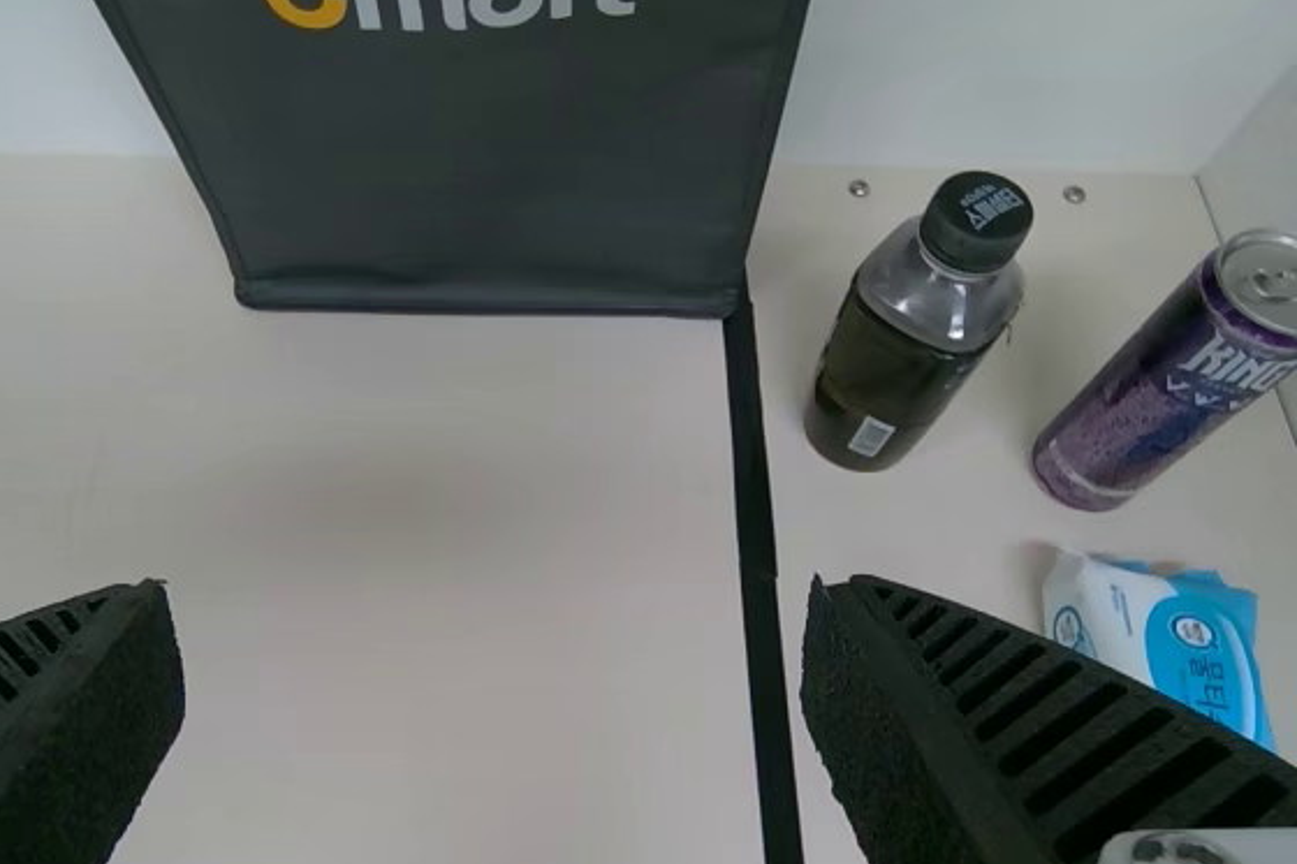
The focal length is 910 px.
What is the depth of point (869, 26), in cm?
52.3
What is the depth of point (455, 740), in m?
0.44
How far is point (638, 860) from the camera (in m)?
0.42
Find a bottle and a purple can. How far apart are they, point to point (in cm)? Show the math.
Bottle: pixel (934, 297), depth ≈ 39.3 cm
Purple can: pixel (1217, 348), depth ≈ 37.8 cm
Offset across the image ≈ 11.6 cm
Depth offset = 39.3 − 37.8 = 1.5 cm
Distance = √(offset across the image² + depth offset²) = √(11.6² + 1.5²) = 11.7 cm
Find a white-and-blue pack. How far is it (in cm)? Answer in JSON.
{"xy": [1175, 633], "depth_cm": 42.2}
